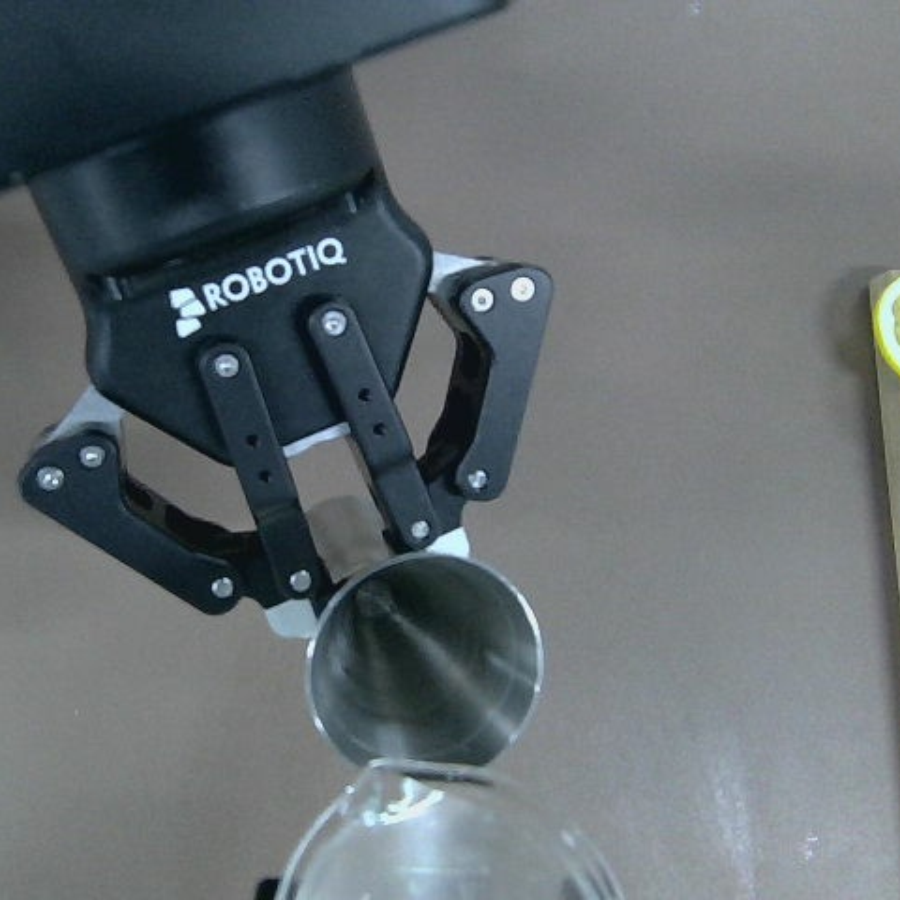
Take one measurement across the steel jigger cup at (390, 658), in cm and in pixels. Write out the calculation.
True size ≈ 4.6 cm
Opposite edges: (308, 658), (542, 658)
Apparent size = 542 − 308 = 234 px
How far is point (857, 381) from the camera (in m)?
0.42
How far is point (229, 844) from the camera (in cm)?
35.8
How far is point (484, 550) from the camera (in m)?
0.39
